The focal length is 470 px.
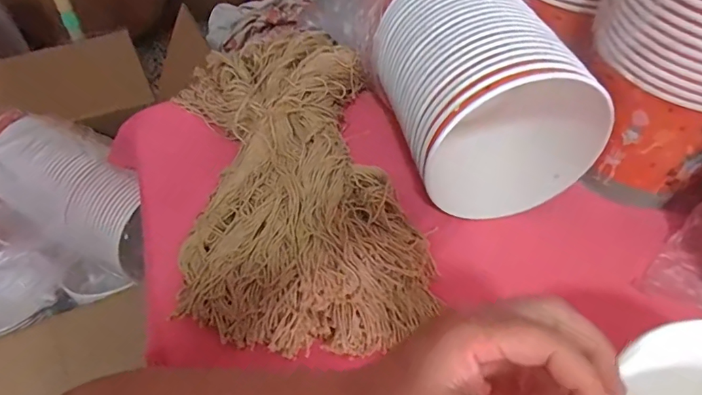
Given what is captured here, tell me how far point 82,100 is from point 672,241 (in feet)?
3.901

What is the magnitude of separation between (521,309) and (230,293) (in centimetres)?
23.6

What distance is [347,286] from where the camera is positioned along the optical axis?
376mm

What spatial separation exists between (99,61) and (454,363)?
1184mm

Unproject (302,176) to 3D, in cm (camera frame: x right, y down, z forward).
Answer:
(-4.3, -1.9, 41.7)

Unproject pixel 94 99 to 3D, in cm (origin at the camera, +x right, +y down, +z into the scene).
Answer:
(-62.7, -24.0, 115.6)

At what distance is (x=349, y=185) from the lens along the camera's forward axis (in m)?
0.428

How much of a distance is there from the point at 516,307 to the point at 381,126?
388 millimetres

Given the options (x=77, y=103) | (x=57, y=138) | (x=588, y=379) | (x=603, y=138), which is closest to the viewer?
(x=588, y=379)

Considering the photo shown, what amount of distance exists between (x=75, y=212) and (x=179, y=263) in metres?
0.473

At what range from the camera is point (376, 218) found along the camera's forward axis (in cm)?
40.5

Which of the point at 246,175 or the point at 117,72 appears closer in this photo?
the point at 246,175

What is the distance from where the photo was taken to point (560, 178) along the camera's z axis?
0.464 meters

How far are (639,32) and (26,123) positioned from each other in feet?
2.799

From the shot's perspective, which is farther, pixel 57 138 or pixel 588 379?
pixel 57 138

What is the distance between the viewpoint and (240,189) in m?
0.431

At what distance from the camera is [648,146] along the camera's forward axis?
430 millimetres

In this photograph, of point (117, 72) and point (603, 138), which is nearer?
point (603, 138)

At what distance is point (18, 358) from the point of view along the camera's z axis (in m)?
0.740

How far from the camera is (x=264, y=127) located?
465mm

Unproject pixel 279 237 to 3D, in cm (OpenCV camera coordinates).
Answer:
(-6.0, 3.4, 39.3)

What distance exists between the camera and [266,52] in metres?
0.567

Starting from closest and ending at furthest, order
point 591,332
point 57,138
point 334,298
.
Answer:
point 591,332
point 334,298
point 57,138
